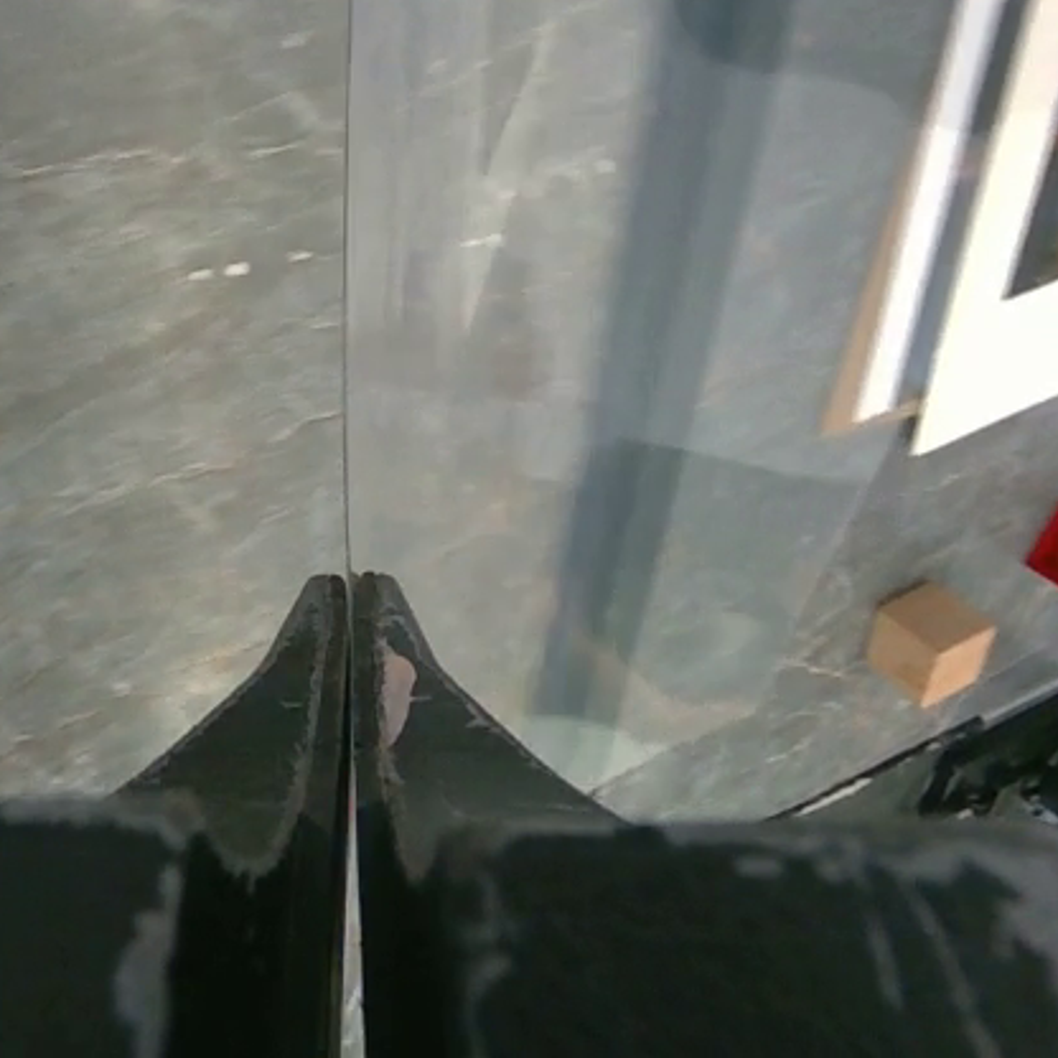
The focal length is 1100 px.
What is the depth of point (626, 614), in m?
0.339
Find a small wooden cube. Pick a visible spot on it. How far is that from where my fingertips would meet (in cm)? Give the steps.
Where the fingertips would meet: at (351, 591), depth ≈ 14.9 cm
Small wooden cube: at (929, 642), depth ≈ 39.7 cm
Forward = object depth - fingertip depth = 39.7 - 14.9 = 24.8 cm
Right of the fingertips ≈ 20.6 cm
Down from the fingertips ≈ 5.0 cm
Straight-line distance = sqrt(forward^2 + right^2 + down^2) = sqrt(24.8^2 + 20.6^2 + 5.0^2) = 32.6 cm
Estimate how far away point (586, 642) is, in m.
0.336
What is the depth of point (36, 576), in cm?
23.1
